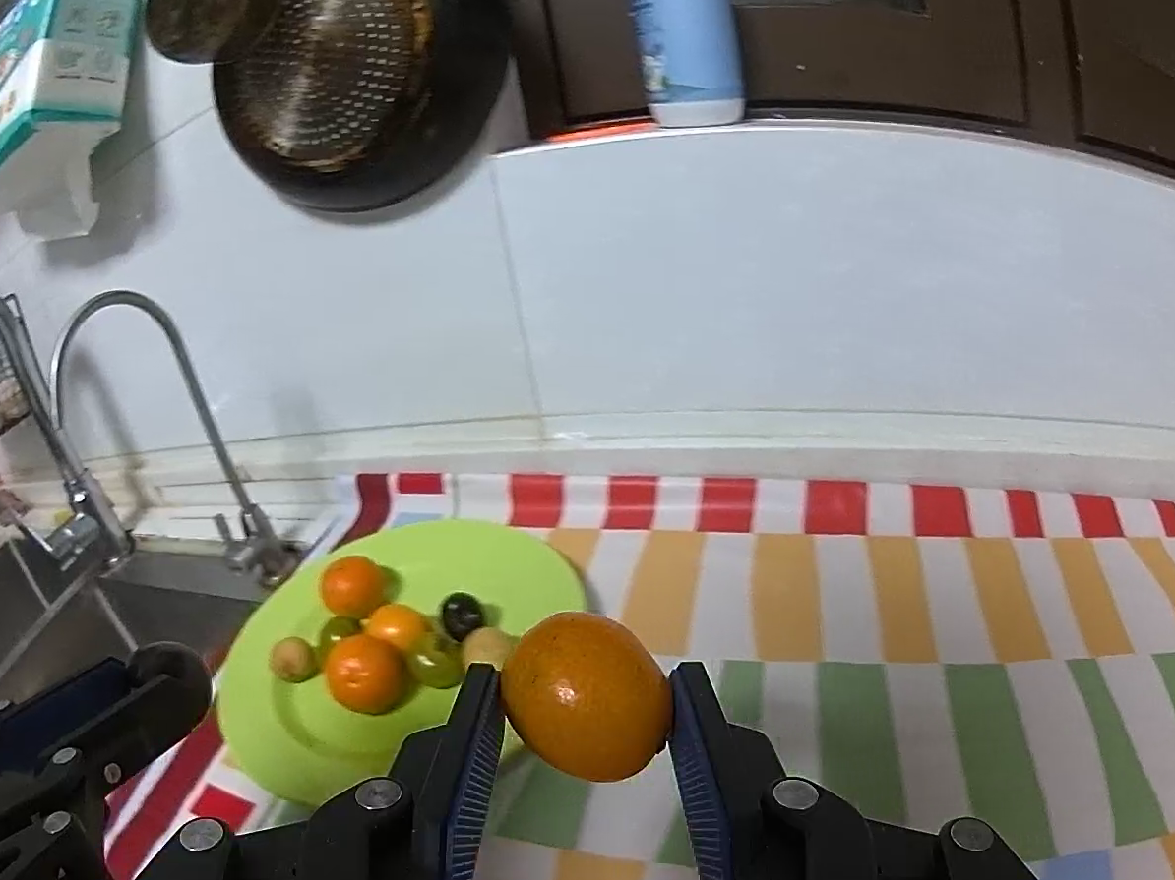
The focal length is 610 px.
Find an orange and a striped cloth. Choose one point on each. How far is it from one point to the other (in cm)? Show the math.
Orange: pixel (588, 694), depth ≈ 10.3 cm
Striped cloth: pixel (969, 677), depth ≈ 25.5 cm
Offset in the image plane ≈ 20.1 cm
Depth offset = 25.5 - 10.3 = 15.2 cm
Straight-line distance = √(offset in the image plane² + depth offset²) = √(20.1² + 15.2²) = 25.2 cm
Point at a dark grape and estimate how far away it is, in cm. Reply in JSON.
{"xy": [463, 614], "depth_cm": 31.7}
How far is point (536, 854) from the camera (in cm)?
22.3
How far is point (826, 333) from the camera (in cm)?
34.6
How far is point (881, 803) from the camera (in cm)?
21.4
